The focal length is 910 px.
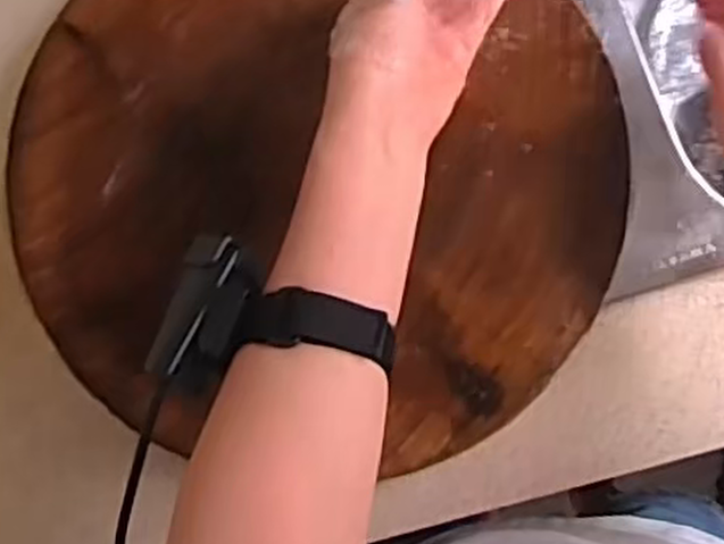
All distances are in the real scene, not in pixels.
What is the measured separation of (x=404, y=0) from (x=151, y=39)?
20.2 cm

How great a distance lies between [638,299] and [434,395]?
0.14 metres

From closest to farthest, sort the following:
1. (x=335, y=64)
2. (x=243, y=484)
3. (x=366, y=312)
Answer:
(x=243, y=484) → (x=366, y=312) → (x=335, y=64)

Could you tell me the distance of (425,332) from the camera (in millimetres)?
536

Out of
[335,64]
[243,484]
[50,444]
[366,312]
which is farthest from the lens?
[50,444]

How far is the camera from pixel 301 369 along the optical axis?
38.5 cm

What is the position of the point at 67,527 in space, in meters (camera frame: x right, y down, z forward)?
(-0.195, 0.169, 0.600)

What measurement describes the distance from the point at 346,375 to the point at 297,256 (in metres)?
0.06

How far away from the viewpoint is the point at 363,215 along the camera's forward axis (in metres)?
0.42

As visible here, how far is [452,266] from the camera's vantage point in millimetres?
539

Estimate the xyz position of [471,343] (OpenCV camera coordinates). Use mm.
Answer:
(64, 42, 532)

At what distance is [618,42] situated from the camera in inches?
22.61

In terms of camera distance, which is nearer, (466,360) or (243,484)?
(243,484)

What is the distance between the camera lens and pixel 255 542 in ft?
1.16

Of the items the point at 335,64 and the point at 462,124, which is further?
the point at 462,124

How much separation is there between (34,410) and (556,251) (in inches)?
13.79

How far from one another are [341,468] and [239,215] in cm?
22.2

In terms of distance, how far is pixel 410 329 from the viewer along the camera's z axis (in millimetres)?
535

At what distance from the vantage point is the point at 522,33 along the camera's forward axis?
553 mm

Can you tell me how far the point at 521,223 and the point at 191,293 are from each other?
0.21 metres

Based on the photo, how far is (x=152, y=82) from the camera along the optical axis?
56.4 centimetres

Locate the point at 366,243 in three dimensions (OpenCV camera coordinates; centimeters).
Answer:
(0.2, -1.3, 41.7)

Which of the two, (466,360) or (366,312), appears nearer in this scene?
(366,312)
